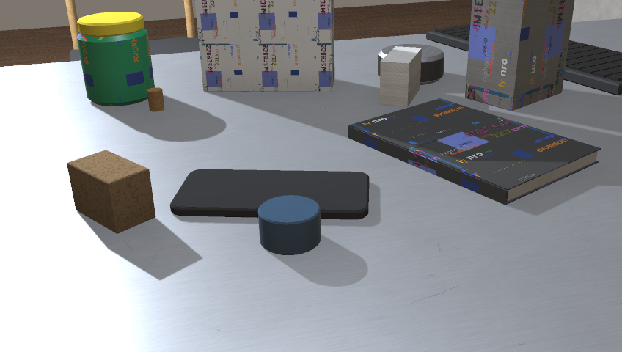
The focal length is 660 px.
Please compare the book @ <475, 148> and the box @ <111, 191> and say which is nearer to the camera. the box
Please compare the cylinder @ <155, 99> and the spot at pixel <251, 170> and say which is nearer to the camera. the spot at pixel <251, 170>
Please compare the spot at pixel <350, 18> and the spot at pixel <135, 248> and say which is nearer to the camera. the spot at pixel <135, 248>
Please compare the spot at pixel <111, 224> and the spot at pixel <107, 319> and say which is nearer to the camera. the spot at pixel <107, 319>
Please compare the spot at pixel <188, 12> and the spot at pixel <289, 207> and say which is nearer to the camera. the spot at pixel <289, 207>
